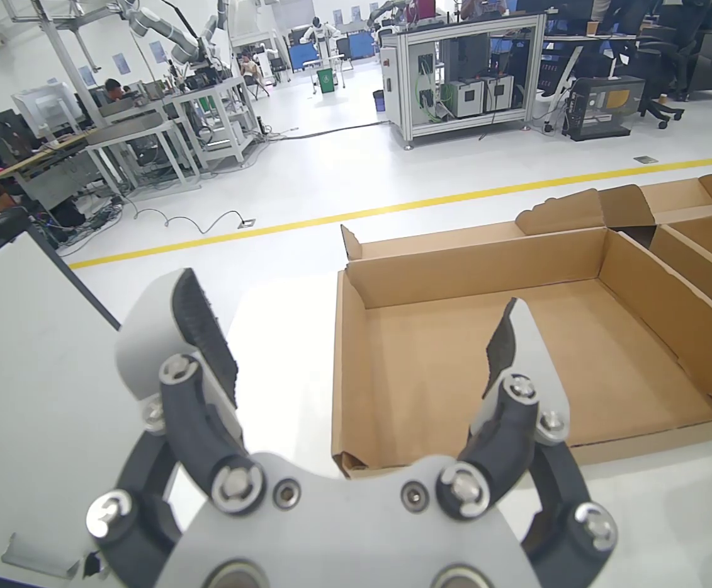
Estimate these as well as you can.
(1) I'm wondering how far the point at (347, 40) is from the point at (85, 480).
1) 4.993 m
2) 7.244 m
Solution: 2
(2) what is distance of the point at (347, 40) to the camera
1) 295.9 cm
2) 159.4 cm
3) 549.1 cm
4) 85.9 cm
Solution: 3
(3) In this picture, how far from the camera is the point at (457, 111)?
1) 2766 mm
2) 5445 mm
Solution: 1
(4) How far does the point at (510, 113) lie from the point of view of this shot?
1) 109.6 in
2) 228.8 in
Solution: 1
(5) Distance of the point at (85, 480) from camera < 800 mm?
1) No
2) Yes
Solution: 2
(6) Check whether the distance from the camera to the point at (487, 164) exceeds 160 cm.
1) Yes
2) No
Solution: 1
